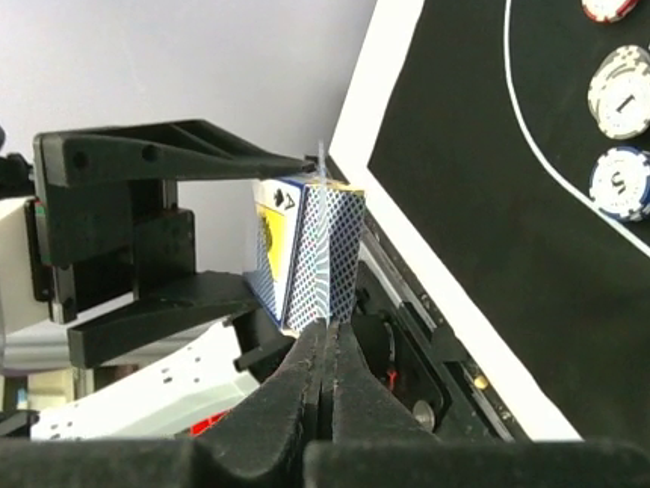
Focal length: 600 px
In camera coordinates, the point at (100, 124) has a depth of 65 centimeters.
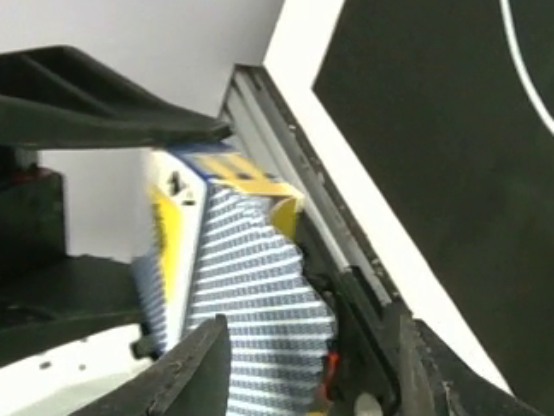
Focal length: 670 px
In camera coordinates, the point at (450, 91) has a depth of 41 centimeters.
